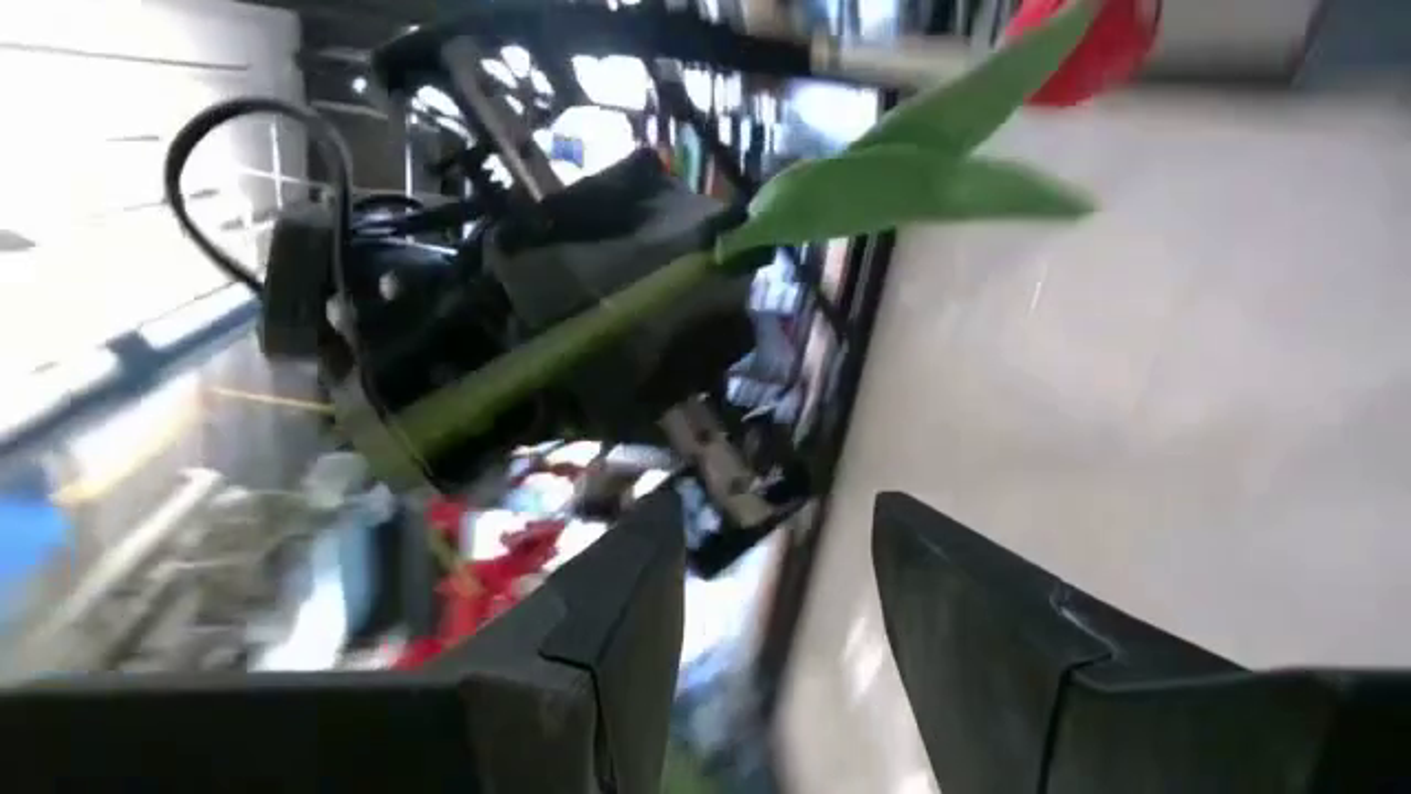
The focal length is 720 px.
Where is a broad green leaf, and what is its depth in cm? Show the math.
Position in the image: (865, 190)
Opposite edges: (893, 146), (903, 223)
Span in pixels = √((903 − 893)² + (223 − 146)²) = 78 px
Physical span ≈ 1.7 cm
Depth = focal length × physical span ÷ span in pixels = 720 × 1.7 ÷ 78 = 15.7 cm
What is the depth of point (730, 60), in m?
0.57
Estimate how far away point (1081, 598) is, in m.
0.07
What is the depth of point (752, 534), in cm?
22.7
